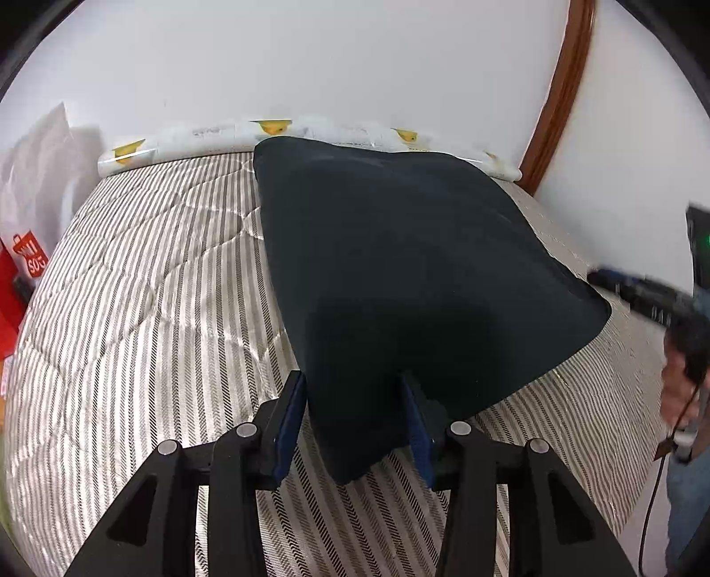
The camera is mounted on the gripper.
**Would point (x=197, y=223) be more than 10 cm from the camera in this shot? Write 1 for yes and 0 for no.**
1

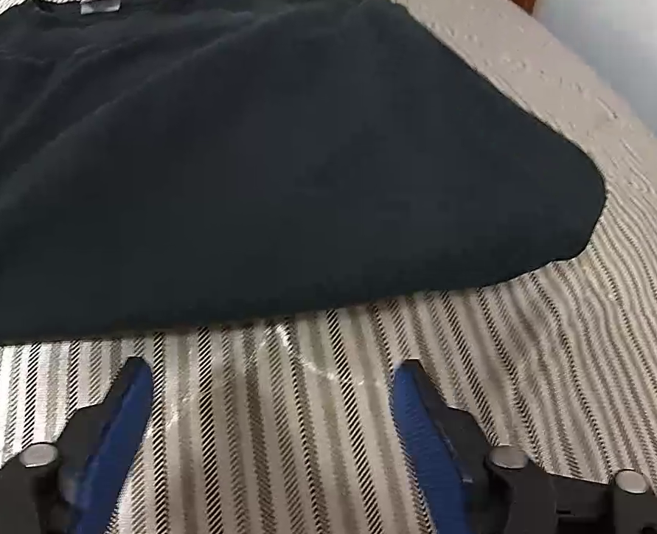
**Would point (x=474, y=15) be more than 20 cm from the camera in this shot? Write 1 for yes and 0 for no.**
1

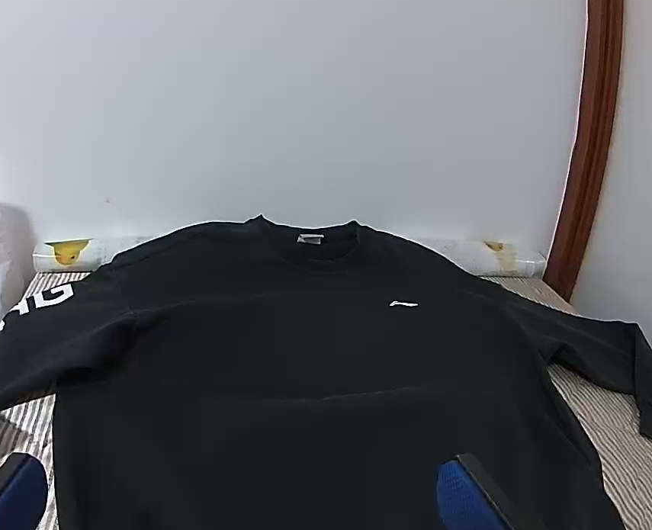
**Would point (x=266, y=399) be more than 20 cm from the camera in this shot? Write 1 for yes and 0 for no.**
1

